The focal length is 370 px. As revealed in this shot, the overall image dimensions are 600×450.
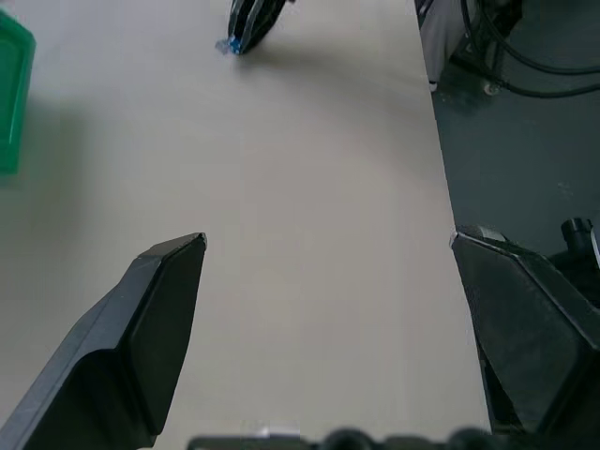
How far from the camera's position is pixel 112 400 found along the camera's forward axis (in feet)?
0.204

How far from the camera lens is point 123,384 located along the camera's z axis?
62 millimetres

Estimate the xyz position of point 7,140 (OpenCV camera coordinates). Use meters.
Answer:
(-0.161, -0.048, 0.201)

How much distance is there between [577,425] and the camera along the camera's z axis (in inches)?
2.42

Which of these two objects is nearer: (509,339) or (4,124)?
(509,339)

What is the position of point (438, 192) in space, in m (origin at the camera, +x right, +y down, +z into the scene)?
(0.103, -0.025, 0.275)

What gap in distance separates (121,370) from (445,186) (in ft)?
0.874

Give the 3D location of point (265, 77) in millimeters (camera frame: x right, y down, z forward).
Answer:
(-28, -120, 296)

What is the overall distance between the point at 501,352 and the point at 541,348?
0.040ft

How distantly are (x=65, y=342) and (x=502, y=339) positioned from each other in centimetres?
8.5

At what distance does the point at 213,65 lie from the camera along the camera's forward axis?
28.7 cm

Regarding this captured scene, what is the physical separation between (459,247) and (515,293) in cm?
2.6

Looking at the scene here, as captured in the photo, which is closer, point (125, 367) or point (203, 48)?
point (125, 367)

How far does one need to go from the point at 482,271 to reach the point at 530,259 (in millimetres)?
13

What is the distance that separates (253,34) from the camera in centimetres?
30.4

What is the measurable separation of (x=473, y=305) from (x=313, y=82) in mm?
258

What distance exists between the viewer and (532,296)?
0.234ft

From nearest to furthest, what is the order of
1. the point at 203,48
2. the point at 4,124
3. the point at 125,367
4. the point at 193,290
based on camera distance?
the point at 125,367, the point at 193,290, the point at 4,124, the point at 203,48

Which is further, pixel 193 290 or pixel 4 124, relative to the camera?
pixel 4 124

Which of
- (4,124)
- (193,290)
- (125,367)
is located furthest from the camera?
(4,124)

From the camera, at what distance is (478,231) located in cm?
9.8

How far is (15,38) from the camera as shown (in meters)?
0.219

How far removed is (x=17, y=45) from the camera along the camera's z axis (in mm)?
221
